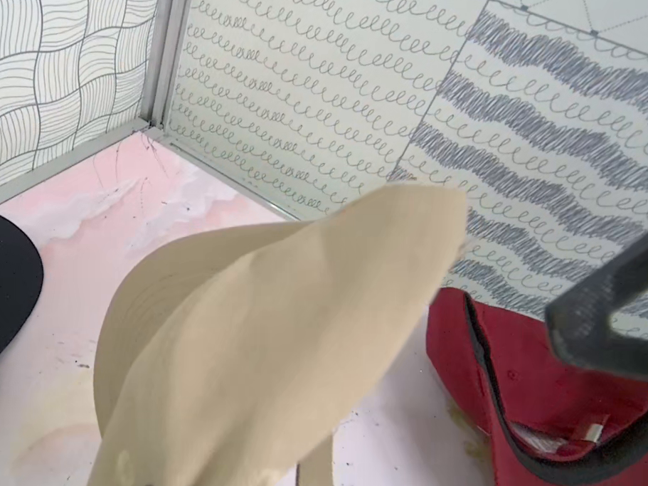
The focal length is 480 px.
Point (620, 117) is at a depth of 21.3in.
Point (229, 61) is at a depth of 25.1in.
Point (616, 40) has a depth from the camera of 20.3in.
